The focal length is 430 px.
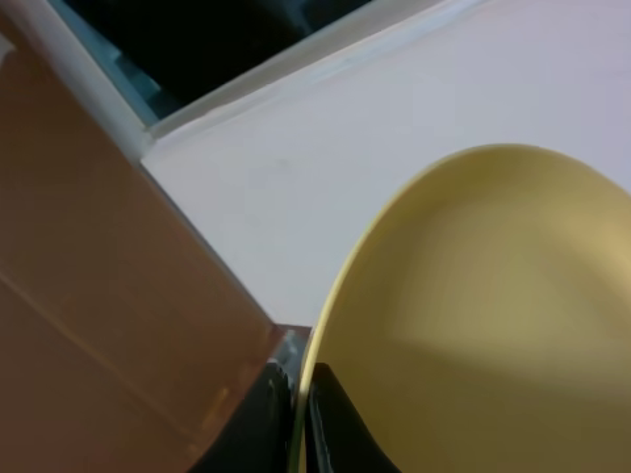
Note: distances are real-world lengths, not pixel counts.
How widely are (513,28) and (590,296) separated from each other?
0.623 ft

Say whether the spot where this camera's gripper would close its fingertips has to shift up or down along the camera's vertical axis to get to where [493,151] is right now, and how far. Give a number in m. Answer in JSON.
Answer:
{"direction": "up", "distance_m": 0.063}

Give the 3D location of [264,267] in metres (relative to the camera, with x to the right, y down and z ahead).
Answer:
(-0.072, 0.044, 0.602)

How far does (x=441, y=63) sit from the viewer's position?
315 mm

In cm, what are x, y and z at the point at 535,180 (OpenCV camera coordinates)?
(8.2, -2.1, 16.4)

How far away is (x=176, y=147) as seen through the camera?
0.518 m

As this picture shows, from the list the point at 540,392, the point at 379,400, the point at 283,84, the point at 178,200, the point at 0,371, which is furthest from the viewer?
the point at 178,200

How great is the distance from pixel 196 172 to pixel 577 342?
455 mm

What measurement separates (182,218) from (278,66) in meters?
0.286

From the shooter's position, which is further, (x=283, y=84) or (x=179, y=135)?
(x=179, y=135)

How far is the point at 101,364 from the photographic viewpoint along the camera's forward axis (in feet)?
1.680

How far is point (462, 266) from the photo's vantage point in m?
0.148

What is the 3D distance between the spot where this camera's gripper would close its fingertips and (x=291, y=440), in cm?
1.8

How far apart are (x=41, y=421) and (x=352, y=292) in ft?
1.669

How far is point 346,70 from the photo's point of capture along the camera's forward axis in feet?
1.165

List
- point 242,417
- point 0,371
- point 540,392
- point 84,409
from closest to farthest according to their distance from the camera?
point 242,417
point 540,392
point 0,371
point 84,409

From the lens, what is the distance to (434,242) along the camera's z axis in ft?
0.469

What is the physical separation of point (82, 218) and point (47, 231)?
4.1cm

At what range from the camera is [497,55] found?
0.295m

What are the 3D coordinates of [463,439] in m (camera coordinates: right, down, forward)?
(0.048, 0.066, 0.140)

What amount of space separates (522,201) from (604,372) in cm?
7.6

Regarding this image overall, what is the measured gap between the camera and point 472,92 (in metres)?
0.318

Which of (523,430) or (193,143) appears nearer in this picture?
(523,430)

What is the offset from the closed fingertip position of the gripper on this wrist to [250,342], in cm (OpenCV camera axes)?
(-9.9, 13.7, 58.9)

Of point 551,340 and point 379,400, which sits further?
point 551,340

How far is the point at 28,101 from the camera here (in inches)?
18.62

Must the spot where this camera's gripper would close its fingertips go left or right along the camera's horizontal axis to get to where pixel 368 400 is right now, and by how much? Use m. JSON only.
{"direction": "right", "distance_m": 0.021}
